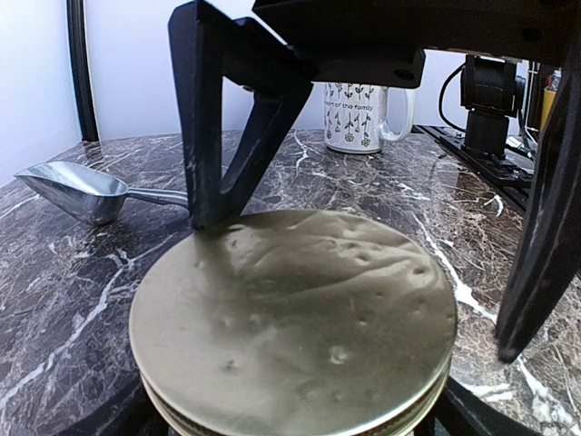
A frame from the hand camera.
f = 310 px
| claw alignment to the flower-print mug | 87 millimeters right / 65 millimeters up. |
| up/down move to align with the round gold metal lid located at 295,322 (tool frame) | 39 millimeters up. |
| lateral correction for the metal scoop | 155 millimeters left. |
